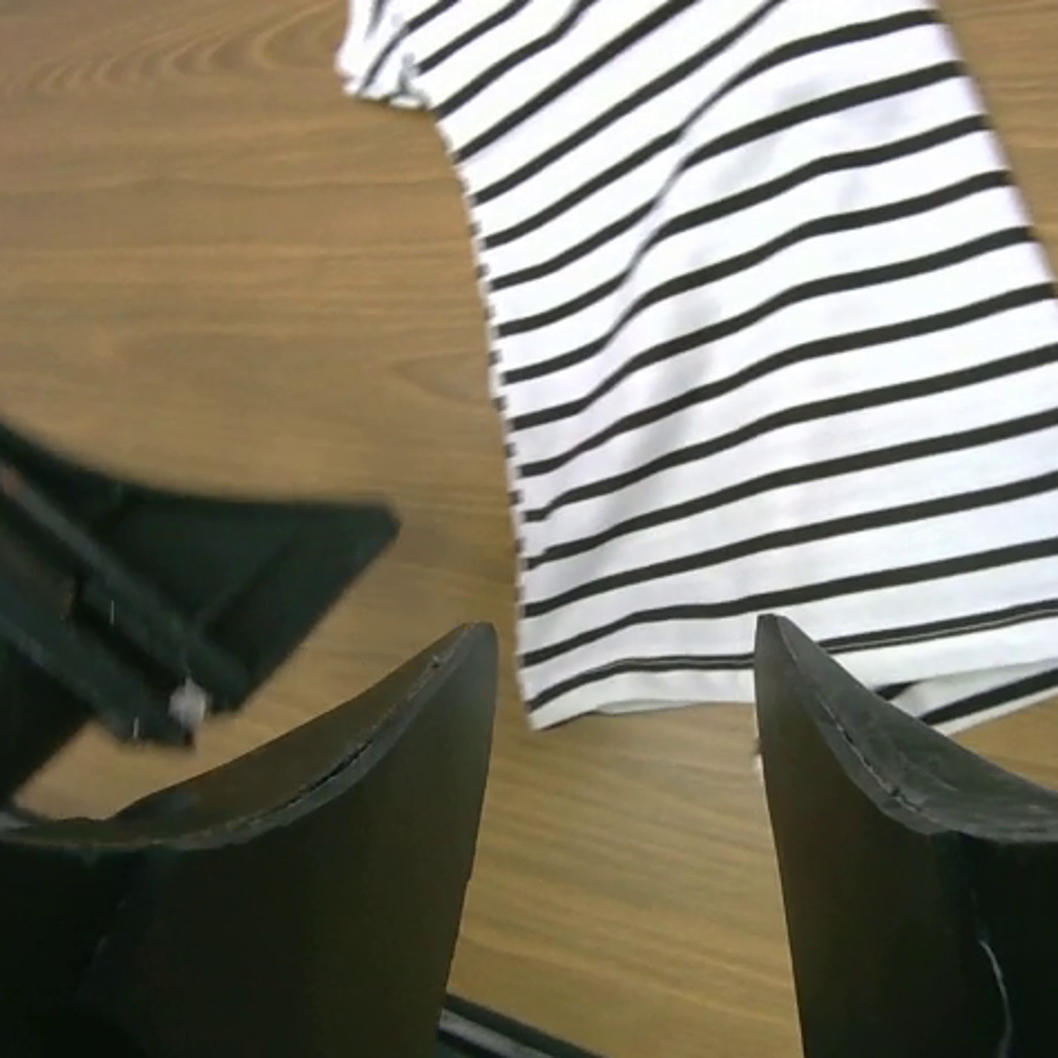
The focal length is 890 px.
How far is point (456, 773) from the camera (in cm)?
11.6
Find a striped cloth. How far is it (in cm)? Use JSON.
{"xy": [795, 389], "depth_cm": 27.6}
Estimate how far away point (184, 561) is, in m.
0.243
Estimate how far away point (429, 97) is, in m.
0.345
